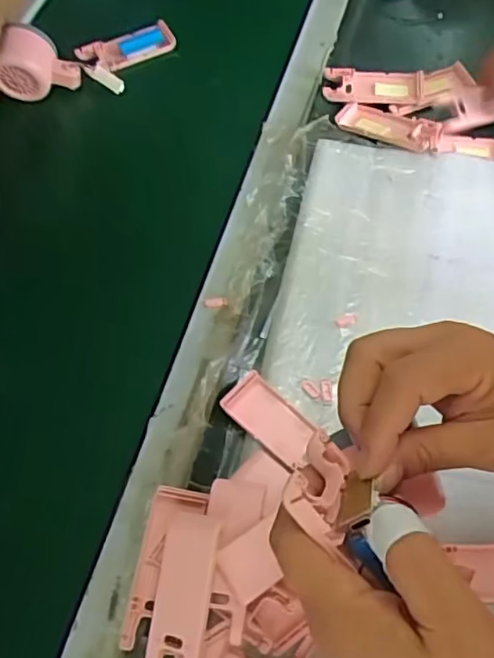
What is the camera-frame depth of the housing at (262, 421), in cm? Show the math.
Edges: (231, 388), (303, 457)
Physical size across the view ≈ 7.9 cm
Apparent size = √((303 - 231)² + (457 - 388)²) = 100 px
Focal length ≈ 590 px
Distance from the camera = focal length · physical size / apparent size = 590 · 7.9 / 100 = 46.6 cm
